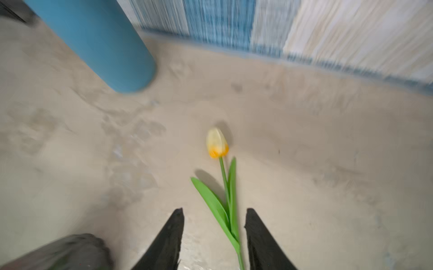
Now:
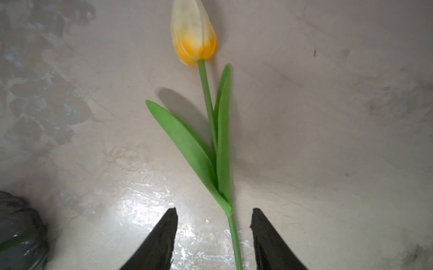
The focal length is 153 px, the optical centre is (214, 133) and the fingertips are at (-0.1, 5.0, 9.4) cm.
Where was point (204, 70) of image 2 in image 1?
[222, 162]
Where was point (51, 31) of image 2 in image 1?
[141, 139]
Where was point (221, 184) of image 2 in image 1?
[232, 227]
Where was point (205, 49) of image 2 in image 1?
[223, 153]
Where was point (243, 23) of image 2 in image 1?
[241, 136]
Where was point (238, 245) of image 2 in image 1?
out of view
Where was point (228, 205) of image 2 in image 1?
[237, 243]
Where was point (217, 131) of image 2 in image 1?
[229, 194]
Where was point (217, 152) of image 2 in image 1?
[230, 206]
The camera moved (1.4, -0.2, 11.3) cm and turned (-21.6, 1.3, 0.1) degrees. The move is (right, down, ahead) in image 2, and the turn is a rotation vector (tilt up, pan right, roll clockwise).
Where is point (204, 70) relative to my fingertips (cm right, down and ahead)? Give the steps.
Match in image 1: (222, 162)
Lens distortion: small, but non-square pixels can throw off triangulation
Estimated depth ≈ 11.6 cm
Right of the camera ≈ -0.8 cm
Down from the camera ≈ -4.5 cm
From the fingertips = (right, down, depth) - fingertips = (-0.8, -4.5, 11.6) - (-0.1, 5.0, 9.4) = (-0.7, -9.5, 2.2) cm
Would closing now pinch that exact spot? no
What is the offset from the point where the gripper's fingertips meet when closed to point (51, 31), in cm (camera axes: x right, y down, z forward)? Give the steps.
Match in image 1: (141, 139)
Lens distortion: small
With the camera's turn undone = (141, 139) rotated by (21.6, -1.3, -0.1) degrees = (132, 79)
Parallax in x = 132 - 51 = 81 px
Pixels from centre = 132 - 214 = -82 px
Depth = (focal length * move right - pixels from centre * move ahead) / parallax = (153 * 1.4 - (-82) * 11.3) / 81 = (214.2 - (-926.6)) / 81 = 1140.8 / 81 = 14.1 cm
Right of the camera ≈ -15.0 cm
Down from the camera ≈ -8.9 cm
From the fingertips = (right, down, depth) - fingertips = (-15.0, -8.9, 14.1) - (-0.1, 5.0, 9.4) = (-14.9, -13.9, 4.7) cm
Would closing now pinch that exact spot? no
